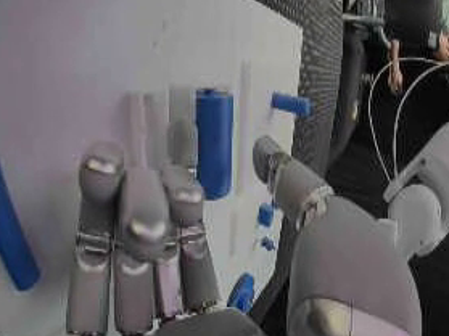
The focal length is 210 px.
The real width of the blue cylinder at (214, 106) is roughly 2.2 centimeters.
